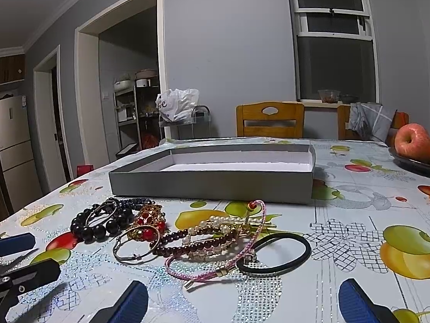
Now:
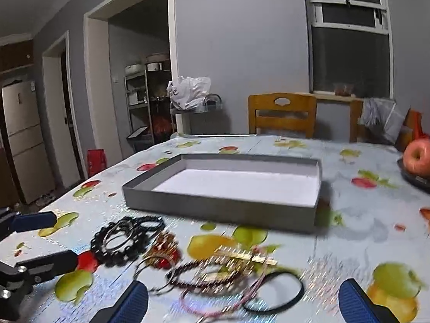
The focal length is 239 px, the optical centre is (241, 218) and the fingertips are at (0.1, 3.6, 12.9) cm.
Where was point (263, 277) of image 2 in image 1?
[262, 240]
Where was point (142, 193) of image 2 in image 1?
[128, 176]
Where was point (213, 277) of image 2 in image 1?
[203, 241]
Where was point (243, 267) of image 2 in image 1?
[237, 229]
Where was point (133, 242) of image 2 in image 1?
[116, 218]
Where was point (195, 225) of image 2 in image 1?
[184, 203]
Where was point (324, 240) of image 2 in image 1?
[324, 209]
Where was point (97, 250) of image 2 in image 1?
[77, 227]
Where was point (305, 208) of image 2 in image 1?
[301, 174]
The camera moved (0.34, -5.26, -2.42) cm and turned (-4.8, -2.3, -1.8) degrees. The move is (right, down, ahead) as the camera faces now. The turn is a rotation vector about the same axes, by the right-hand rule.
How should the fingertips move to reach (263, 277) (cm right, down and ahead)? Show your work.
In image 1: (262, 240)
Lens distortion: small
Corrected for the turn = (262, 240) rotated by (4.8, 2.3, 1.8) degrees = (271, 221)
Shift in y = 221 - 277 = -56 px
Pixels from centre = 221 - 218 = 3 px
Depth = (focal length * move down - pixels from centre * move ahead) / shift = (239 * (-5.26) - 3 * (-2.42)) / (-56) = (-1257.14 - (-7.26)) / (-56) = -1249.88 / (-56) = 22.3 cm
Right of the camera ~ 2.2 cm
Down from the camera ~ 5.7 cm
From the fingertips = (right, down, depth) - fingertips = (2.2, 5.7, 22.3) - (0.1, 3.6, 12.9) = (2.1, 2.1, 9.4) cm
If I closed now, would that point be between the fingertips? no
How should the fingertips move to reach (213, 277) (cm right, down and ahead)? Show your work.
In image 1: (203, 241)
Lens distortion: small
Corrected for the turn = (203, 241) rotated by (4.8, 2.3, 1.8) degrees = (213, 220)
Shift in y = 220 - 277 = -57 px
Pixels from centre = 220 - 218 = 2 px
Depth = (focal length * move down - pixels from centre * move ahead) / shift = (239 * (-5.26) - 2 * (-2.42)) / (-57) = (-1257.14 - (-4.84)) / (-57) = -1252.3 / (-57) = 22.0 cm
Right of the camera ~ -2.6 cm
Down from the camera ~ 5.7 cm
From the fingertips = (right, down, depth) - fingertips = (-2.6, 5.7, 22.0) - (0.1, 3.6, 12.9) = (-2.7, 2.1, 9.1) cm
If I closed now, would that point be between the fingertips? no
